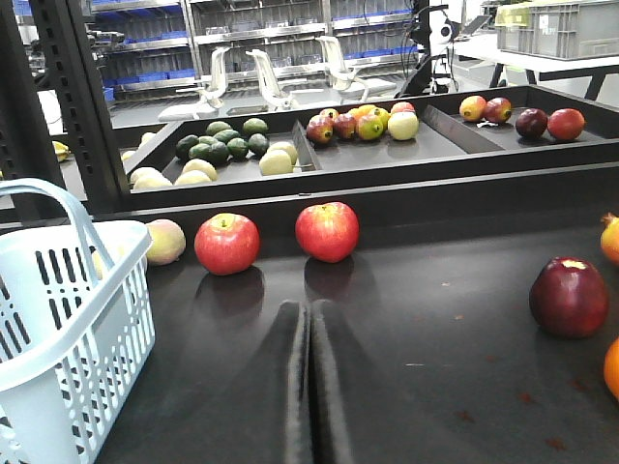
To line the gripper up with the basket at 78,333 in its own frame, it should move 18 cm to the left and 15 cm down.
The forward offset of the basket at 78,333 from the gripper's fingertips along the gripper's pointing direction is 22 cm.
